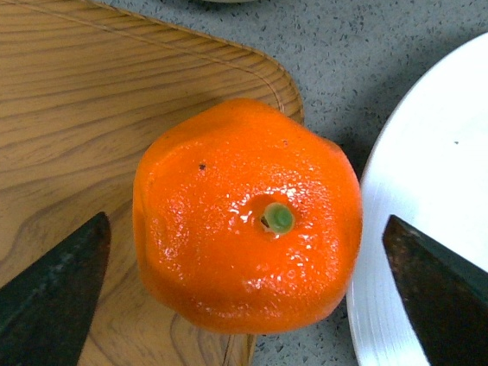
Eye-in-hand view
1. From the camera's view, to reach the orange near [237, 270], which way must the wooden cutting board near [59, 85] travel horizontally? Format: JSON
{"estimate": "right"}
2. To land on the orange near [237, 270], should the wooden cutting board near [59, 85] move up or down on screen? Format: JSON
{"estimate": "down"}
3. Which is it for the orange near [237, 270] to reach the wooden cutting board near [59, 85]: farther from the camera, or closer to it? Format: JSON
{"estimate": "farther"}
